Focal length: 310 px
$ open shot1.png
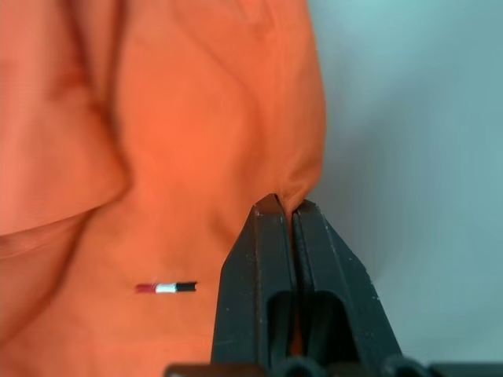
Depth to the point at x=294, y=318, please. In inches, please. 2.5 inches.
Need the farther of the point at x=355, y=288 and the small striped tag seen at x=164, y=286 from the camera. The small striped tag seen at x=164, y=286.
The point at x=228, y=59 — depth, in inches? 4.2 inches.
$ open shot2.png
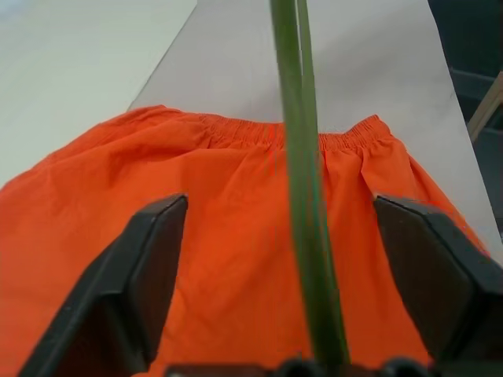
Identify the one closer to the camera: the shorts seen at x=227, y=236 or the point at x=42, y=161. The shorts seen at x=227, y=236.
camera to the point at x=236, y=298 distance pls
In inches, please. 7.0 inches.
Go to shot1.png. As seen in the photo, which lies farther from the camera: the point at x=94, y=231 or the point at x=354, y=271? The point at x=94, y=231.
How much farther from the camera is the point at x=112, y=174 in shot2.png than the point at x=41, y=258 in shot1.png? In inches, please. 3.1 inches.
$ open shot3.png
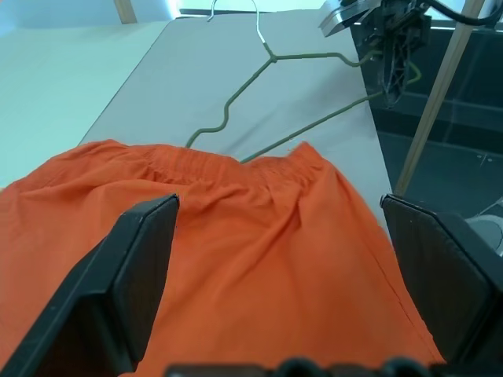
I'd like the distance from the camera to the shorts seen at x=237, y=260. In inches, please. 10.6 inches.
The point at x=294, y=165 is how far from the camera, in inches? 13.2 inches.
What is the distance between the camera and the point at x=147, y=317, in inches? 2.9 inches.
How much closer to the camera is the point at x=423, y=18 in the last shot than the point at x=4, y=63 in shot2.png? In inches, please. 4.0 inches.
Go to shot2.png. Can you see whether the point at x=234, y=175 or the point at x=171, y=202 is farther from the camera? The point at x=234, y=175.
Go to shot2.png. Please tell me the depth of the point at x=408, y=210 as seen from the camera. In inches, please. 3.3 inches.
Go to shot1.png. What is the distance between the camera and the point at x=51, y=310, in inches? 6.6 inches.
